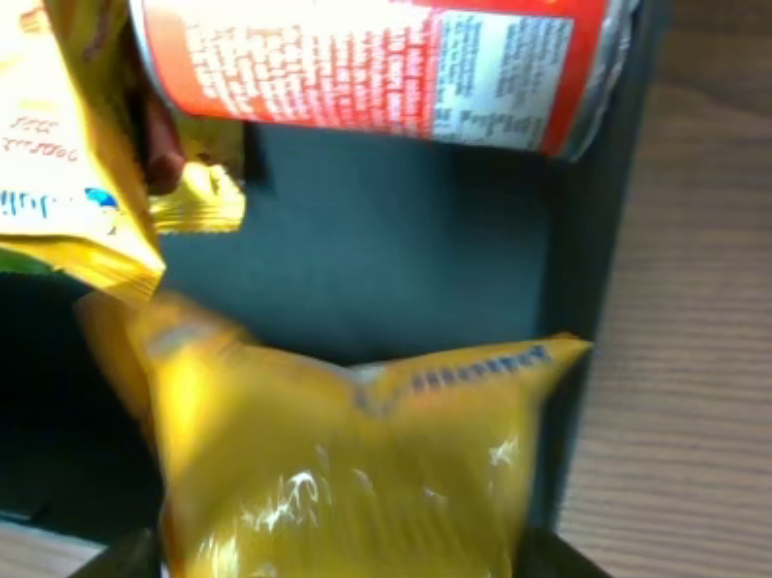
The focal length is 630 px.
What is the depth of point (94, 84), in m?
0.154
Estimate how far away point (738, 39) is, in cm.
17.0
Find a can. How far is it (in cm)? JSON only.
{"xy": [456, 70], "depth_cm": 13.0}
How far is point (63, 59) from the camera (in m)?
0.142
